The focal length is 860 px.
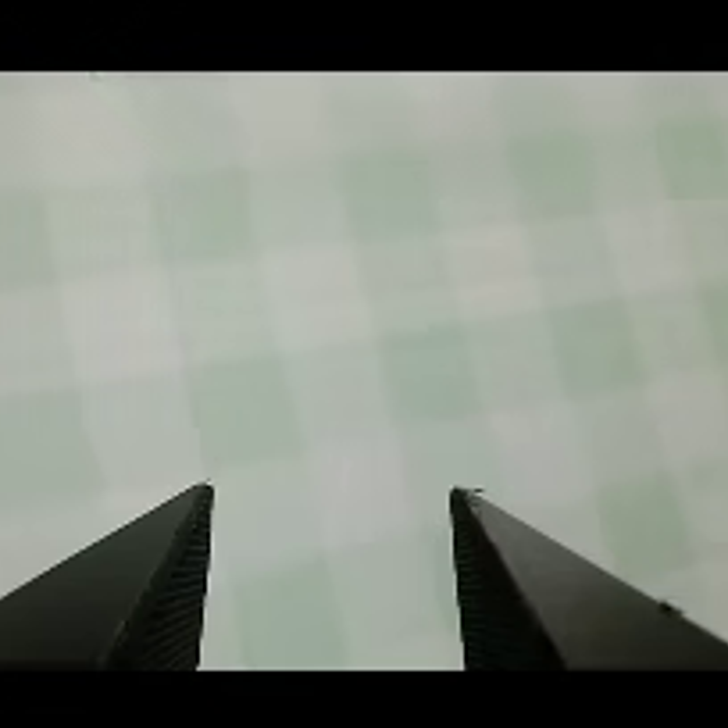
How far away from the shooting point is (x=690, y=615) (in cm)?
35.4

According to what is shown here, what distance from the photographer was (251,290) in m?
0.329

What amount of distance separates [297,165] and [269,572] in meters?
0.158

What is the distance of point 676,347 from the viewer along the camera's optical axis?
0.372 meters

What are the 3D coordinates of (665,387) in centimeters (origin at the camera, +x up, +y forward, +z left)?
(-1.0, 36.8, -12.8)

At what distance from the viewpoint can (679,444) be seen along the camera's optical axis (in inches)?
14.42

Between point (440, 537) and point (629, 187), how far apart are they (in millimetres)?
174

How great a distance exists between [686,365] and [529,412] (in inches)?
3.03

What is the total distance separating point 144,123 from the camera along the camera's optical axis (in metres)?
0.329

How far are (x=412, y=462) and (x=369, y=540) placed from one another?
3.5 cm

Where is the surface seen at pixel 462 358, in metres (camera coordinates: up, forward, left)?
(0.002, 0.347, -0.039)

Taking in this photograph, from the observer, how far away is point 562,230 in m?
0.366

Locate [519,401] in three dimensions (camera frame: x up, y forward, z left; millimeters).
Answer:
(-15, 350, -63)

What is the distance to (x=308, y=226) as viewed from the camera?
338mm

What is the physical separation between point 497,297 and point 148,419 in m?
0.148

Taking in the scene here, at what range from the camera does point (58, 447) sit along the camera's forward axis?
0.994 ft

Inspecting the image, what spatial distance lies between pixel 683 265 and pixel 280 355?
0.183 metres

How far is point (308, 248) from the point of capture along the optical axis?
33.7cm
